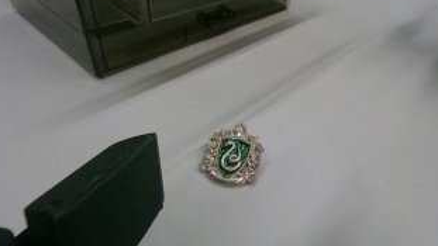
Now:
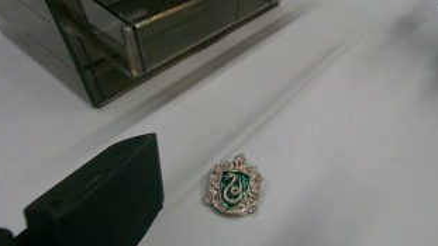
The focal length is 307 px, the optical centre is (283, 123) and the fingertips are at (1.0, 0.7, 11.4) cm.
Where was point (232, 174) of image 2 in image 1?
[232, 141]
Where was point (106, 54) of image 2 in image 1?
[113, 4]
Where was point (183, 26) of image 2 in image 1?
out of view
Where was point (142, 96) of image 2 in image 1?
[147, 72]
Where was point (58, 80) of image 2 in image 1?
[65, 53]
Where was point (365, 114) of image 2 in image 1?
[368, 105]
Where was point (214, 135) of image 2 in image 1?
[216, 110]
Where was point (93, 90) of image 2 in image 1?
[98, 59]
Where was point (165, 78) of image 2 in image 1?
[171, 58]
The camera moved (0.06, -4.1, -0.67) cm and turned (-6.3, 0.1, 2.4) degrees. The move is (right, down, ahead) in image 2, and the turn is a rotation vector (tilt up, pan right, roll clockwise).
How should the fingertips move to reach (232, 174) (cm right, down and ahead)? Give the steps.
In image 1: (232, 141)
Lens distortion: small
Corrected for the turn = (232, 141) rotated by (6.3, -0.1, -2.4) degrees = (232, 109)
Disparity in y = 109 - 174 = -65 px
Pixels from centre = 109 - 123 = -14 px
Depth = (focal length * move down - pixels from centre * move ahead) / disparity = (307 * (-4.1) - (-14) * (-0.67)) / (-65) = (-1258.7 - 9.38) / (-65) = -1268.08 / (-65) = 19.5 cm
Right of the camera = (x - centre x) * depth / focal length = (232 - 283) * 19.5 / 307 = -3.2 cm
Down from the camera = (y - centre y) * depth / focal length = (174 - 123) * 19.5 / 307 = 3.2 cm
From the fingertips = (right, down, depth) - fingertips = (-3.2, 3.2, 19.5) - (1.0, 0.7, 11.4) = (-4.2, 2.5, 8.1) cm
Would the fingertips close on that exact spot? no
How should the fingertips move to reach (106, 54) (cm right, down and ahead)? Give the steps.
In image 1: (113, 4)
Lens distortion: small
Corrected for the turn = (113, 4) rotated by (6.3, -0.1, -2.4) degrees = (98, -29)
Disparity in y = -29 - 54 = -83 px
Pixels from centre = -29 - 123 = -152 px
Depth = (focal length * move down - pixels from centre * move ahead) / disparity = (307 * (-4.1) - (-152) * (-0.67)) / (-83) = (-1258.7 - 101.84) / (-83) = -1360.54 / (-83) = 16.4 cm
Right of the camera = (x - centre x) * depth / focal length = (106 - 283) * 16.4 / 307 = -9.5 cm
Down from the camera = (y - centre y) * depth / focal length = (54 - 123) * 16.4 / 307 = -3.7 cm
From the fingertips = (right, down, depth) - fingertips = (-9.5, -3.7, 16.4) - (1.0, 0.7, 11.4) = (-10.5, -4.4, 5.0) cm
Would the fingertips close on that exact spot? no
